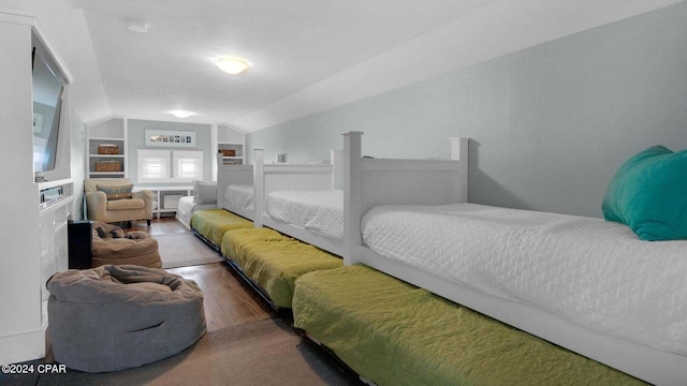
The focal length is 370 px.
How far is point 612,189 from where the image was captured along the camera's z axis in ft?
5.16

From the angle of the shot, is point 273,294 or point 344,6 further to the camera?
point 344,6

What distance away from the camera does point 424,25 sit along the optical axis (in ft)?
8.90

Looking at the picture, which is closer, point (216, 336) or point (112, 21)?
point (216, 336)

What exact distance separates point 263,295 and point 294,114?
12.0ft

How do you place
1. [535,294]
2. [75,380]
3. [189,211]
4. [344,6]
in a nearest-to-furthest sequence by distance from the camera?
[535,294] → [75,380] → [344,6] → [189,211]

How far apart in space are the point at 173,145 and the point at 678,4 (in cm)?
789

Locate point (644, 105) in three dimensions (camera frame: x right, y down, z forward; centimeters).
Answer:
(154, -45, 189)

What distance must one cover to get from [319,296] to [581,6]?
2063 millimetres

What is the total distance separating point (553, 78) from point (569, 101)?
0.61 feet

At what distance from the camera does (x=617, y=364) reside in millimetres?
1050

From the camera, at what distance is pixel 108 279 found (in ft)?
6.57

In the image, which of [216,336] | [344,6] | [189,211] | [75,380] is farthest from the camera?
[189,211]

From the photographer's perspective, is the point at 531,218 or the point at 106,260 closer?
the point at 531,218

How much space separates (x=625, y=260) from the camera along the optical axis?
3.36ft

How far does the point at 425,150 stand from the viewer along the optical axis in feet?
10.8

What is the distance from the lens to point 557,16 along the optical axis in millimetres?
2131

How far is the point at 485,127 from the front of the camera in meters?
2.74

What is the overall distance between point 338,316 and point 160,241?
3935 millimetres

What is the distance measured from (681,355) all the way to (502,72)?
6.96 feet

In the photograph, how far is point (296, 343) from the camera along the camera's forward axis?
1.93 metres

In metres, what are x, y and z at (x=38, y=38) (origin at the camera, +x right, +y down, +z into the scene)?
(-1.45, -0.74, 1.76)

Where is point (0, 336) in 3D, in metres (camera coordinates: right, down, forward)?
(-1.49, 0.62, 1.61)
